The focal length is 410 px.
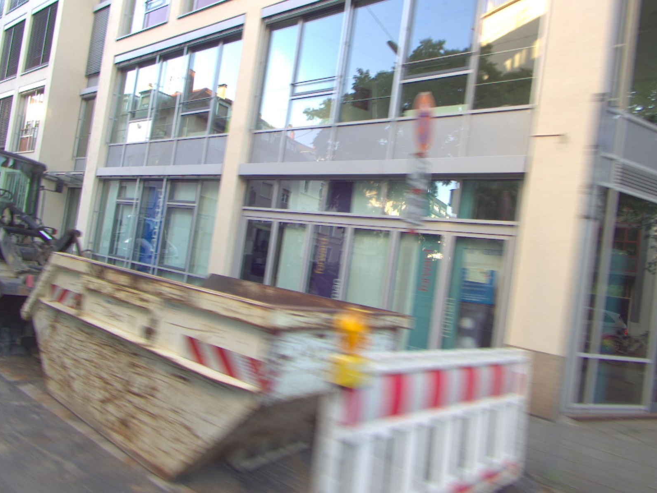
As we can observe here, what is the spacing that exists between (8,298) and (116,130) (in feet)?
33.0

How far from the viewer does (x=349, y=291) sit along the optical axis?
7.38 m

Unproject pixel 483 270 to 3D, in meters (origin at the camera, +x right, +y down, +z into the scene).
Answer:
(2.40, 0.36, 6.24)

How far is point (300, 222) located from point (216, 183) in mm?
2889

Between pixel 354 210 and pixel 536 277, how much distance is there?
328cm

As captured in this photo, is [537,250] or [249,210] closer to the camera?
[537,250]

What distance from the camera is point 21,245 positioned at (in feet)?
21.8

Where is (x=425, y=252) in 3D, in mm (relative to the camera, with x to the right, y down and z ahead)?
(1586, 99, 6639)

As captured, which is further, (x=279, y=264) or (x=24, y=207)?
(x=279, y=264)

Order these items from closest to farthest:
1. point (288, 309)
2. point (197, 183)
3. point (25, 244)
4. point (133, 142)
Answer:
1. point (288, 309)
2. point (25, 244)
3. point (197, 183)
4. point (133, 142)

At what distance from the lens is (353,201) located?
24.8ft

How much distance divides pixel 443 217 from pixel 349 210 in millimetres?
1784

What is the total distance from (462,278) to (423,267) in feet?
2.13

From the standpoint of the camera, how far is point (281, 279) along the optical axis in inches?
328

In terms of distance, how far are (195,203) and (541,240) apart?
7.52 meters

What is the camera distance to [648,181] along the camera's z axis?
587 cm

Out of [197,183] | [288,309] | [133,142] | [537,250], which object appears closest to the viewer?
[288,309]

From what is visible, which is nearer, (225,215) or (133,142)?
(225,215)

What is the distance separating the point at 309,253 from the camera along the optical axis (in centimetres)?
769

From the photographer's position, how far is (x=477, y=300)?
622 centimetres

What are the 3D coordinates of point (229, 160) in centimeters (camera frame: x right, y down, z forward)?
(-220, -183, 903)

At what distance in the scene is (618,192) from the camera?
222 inches

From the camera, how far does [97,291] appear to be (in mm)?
3225
